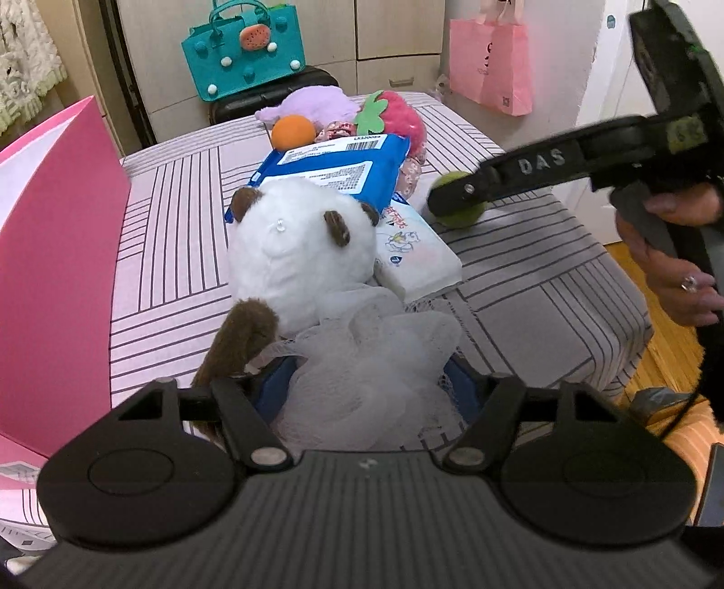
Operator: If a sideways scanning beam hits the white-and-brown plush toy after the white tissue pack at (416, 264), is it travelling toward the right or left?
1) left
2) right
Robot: 1) left
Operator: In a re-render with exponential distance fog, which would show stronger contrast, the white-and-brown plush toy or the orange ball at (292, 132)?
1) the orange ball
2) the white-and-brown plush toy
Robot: 2) the white-and-brown plush toy
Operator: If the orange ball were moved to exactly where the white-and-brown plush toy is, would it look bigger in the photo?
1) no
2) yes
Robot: 2) yes
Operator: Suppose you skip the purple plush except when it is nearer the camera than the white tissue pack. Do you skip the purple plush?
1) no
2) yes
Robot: 2) yes
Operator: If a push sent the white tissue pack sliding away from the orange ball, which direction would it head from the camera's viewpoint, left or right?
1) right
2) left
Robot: 1) right
